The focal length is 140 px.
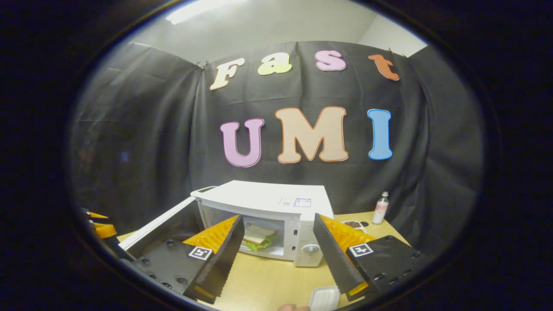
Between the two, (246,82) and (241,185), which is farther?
(246,82)

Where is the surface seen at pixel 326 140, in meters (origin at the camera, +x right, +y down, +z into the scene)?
(0.257, -0.106, 0.681)

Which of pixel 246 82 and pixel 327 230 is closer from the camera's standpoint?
pixel 327 230

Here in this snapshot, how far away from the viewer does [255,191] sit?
1.638 ft

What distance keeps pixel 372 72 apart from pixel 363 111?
0.34 m

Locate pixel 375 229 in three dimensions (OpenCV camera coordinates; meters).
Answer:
(0.491, 0.402, 0.477)

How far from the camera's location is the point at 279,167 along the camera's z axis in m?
0.76

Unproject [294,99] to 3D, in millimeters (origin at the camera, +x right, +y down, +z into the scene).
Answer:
(95, -375, 703)

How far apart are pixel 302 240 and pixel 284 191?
225 mm

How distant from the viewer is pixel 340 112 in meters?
0.64

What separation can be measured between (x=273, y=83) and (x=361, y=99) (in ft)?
1.73

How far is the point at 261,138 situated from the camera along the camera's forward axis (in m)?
0.77

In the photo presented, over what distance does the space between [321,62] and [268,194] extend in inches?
35.09

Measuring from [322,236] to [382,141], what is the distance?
0.75 metres

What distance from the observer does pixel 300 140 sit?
716mm

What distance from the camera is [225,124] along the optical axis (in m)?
0.83

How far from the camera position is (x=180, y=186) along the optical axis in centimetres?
83.1

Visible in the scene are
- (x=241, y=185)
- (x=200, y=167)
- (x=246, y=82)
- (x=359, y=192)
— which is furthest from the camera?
(x=200, y=167)

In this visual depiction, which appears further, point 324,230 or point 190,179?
point 190,179

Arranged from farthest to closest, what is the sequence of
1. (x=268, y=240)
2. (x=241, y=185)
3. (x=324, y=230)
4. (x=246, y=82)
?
(x=246, y=82), (x=241, y=185), (x=268, y=240), (x=324, y=230)

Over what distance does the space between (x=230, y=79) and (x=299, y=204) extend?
99.5cm

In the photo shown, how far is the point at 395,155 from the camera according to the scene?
0.59 meters

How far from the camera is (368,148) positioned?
0.63 metres
